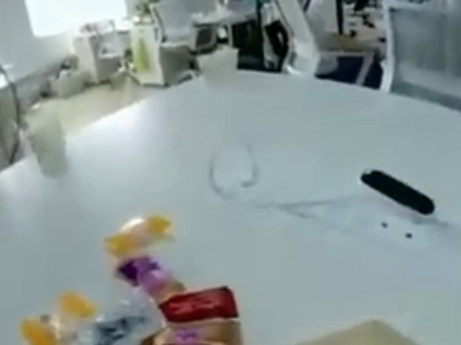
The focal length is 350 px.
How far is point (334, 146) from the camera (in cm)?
55.5
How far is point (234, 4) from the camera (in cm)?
365.0
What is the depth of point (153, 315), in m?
0.311
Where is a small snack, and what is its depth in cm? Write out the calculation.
Pixel: (138, 233)
Edges: (107, 249), (167, 219)
Size in pixels = sqrt((167 - 107)^2 + (249 - 219)^2) = 67 px
Physical size ≈ 8.2 cm
Depth = focal length * physical size / size in pixels = 350 * 8.2 / 67 = 42.8 cm
